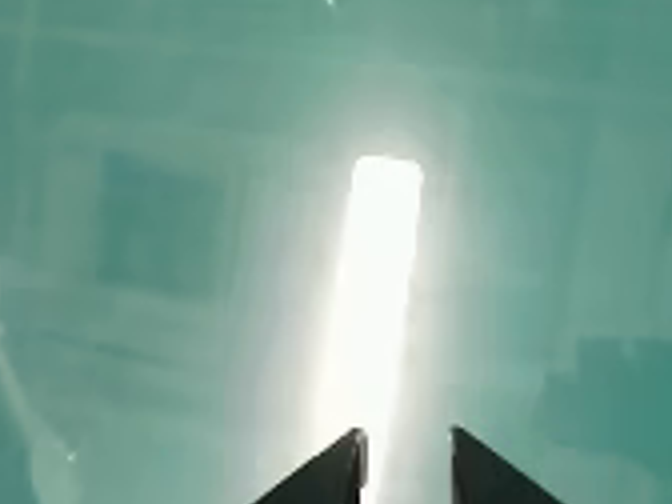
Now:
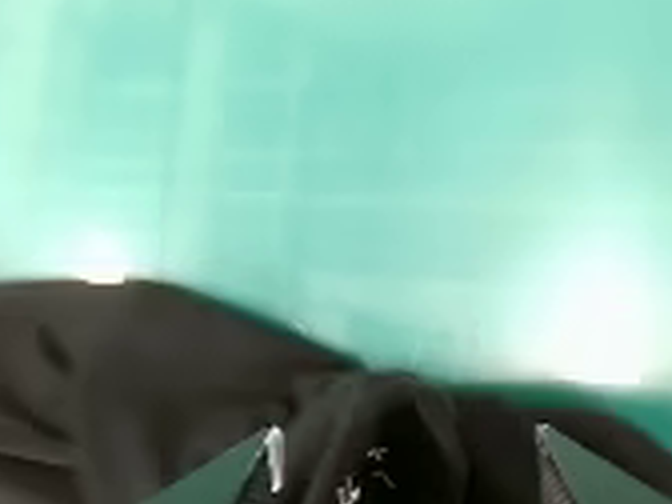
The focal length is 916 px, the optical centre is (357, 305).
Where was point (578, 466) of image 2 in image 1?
on the gripper
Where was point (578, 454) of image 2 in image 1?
on the gripper
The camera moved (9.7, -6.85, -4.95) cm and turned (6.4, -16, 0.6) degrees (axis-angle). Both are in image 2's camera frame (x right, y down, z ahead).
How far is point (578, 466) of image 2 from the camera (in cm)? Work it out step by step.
Same point in image 1: it moves with the camera, so can't triangulate
Estimated depth ~ 14.3 cm
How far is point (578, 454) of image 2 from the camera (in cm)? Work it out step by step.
Same point in image 1: it moves with the camera, so can't triangulate
Estimated depth ~ 14.8 cm
